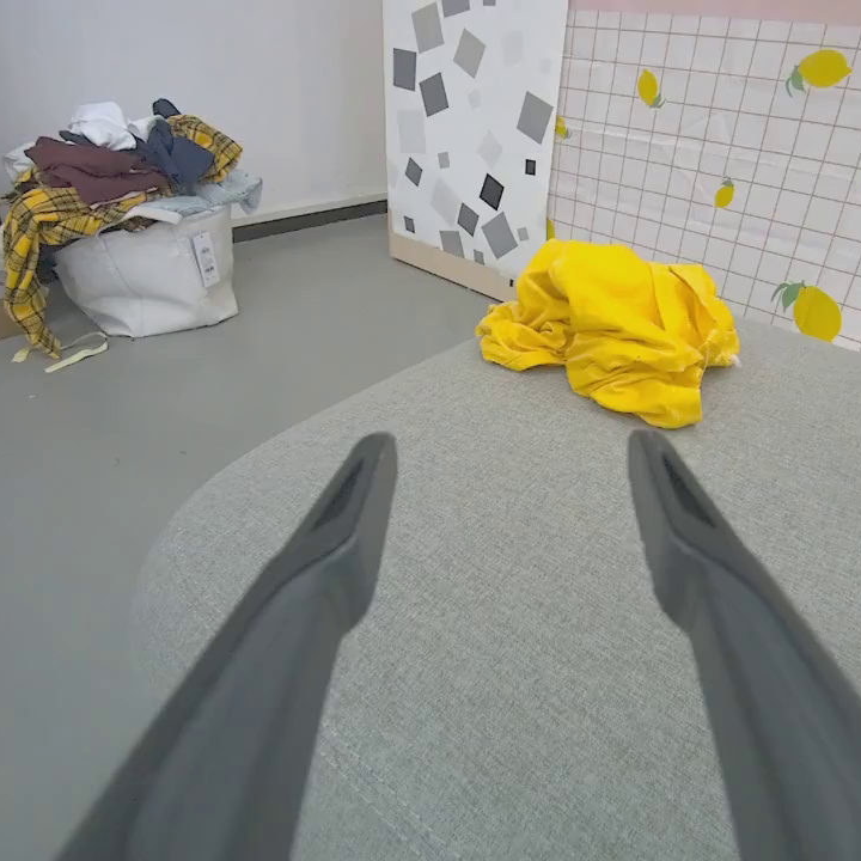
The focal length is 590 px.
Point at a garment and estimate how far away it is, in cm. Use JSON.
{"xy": [614, 322], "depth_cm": 37.5}
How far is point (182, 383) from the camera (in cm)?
113.4
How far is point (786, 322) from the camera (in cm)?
102.3
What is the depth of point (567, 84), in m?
1.131
